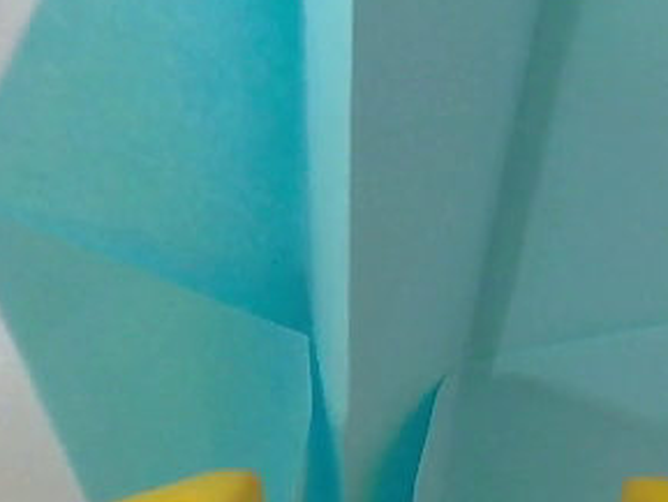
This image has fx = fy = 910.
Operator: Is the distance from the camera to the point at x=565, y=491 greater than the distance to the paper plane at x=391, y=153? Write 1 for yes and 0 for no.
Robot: 1
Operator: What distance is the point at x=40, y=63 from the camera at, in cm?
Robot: 11.9cm
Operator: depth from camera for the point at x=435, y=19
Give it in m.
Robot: 0.120m
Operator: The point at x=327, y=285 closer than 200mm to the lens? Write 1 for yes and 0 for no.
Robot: 1
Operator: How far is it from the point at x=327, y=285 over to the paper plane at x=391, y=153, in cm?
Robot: 2.0cm
